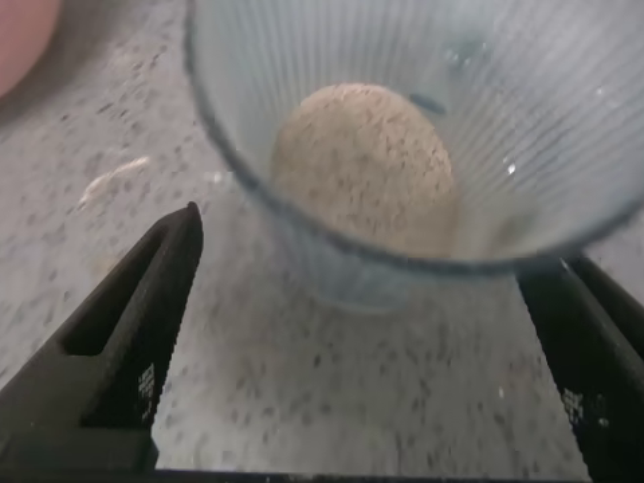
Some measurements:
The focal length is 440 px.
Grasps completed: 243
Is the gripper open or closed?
Open, fingers spread apart

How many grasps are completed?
243 grasps have been completed.

Compute the depth of the pale blue-green cup @ [431, 134] in camera coordinates.
18 cm

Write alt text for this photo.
A translucent ribbed cup sits on a speckled surface between two black gripper fingers.

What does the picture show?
A close view from a gripper shows a clear, pale bluish cup on a grey speckled surface, with part of a pink object at the top left.

